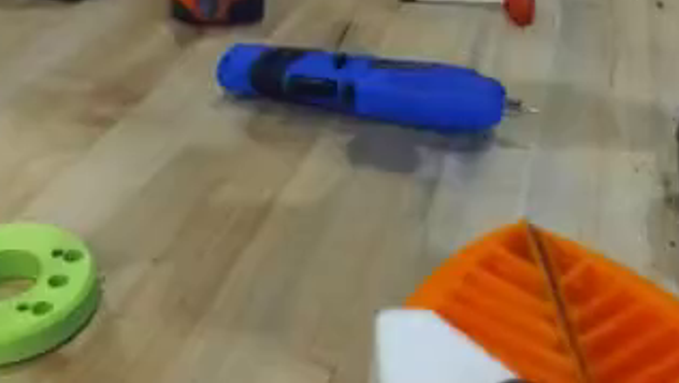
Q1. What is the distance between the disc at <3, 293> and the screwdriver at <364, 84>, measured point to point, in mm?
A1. Roughly 267 mm in a straight line.

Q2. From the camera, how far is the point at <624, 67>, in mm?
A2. Approximately 661 mm.

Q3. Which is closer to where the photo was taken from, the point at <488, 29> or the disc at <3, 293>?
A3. The disc at <3, 293> is closer.

